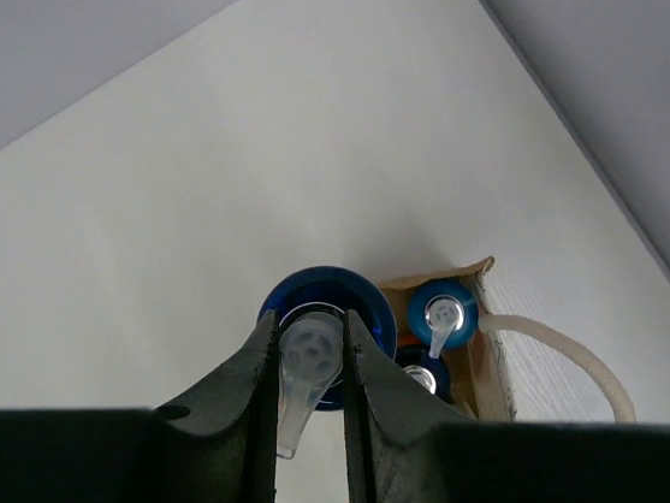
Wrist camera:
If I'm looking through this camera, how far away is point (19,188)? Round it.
Approx. 60 centimetres
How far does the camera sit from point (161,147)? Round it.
Approx. 58 centimetres
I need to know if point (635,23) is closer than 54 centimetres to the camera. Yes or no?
Yes
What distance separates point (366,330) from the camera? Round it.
Approx. 13 centimetres
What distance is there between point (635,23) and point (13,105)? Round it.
Approx. 65 centimetres
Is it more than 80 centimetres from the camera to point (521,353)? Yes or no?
No
